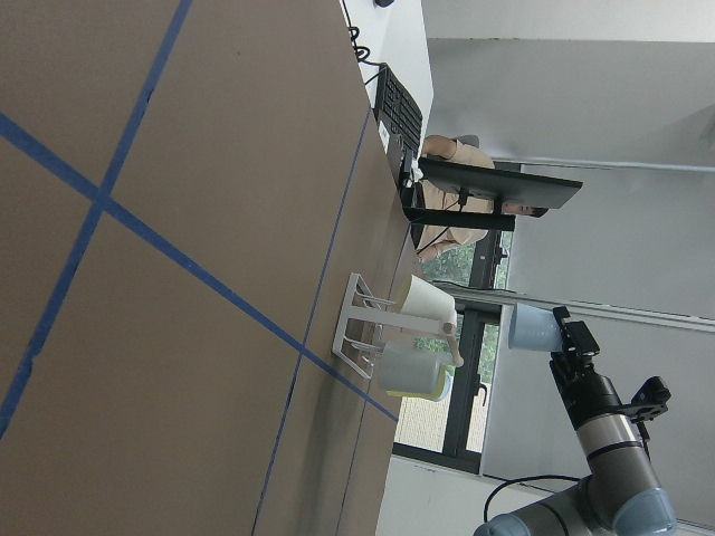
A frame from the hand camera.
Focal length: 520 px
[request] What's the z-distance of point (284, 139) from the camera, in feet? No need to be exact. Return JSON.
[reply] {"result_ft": 2}
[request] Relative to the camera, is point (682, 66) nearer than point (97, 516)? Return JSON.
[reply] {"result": false}
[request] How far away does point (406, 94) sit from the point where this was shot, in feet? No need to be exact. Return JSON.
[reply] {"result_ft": 4}
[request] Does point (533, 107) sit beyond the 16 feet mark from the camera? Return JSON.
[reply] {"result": false}
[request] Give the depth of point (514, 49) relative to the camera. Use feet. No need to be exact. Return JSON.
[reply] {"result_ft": 7}
